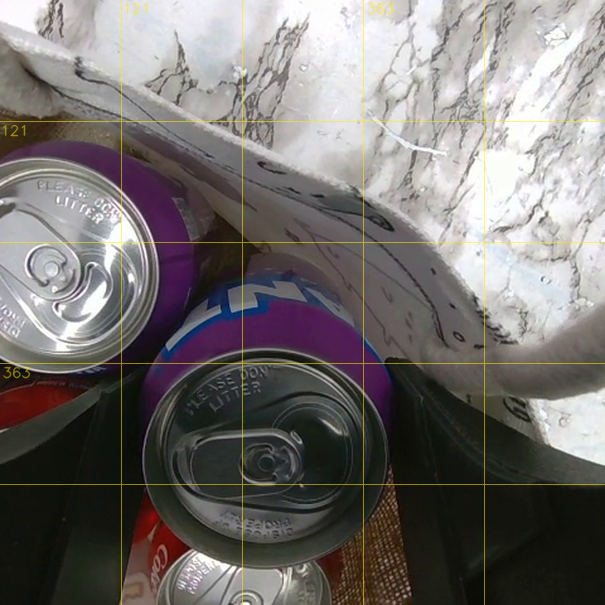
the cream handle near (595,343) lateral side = right
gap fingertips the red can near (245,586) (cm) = 6.7
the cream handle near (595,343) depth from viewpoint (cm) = 6.5
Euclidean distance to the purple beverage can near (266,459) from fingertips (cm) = 4.9
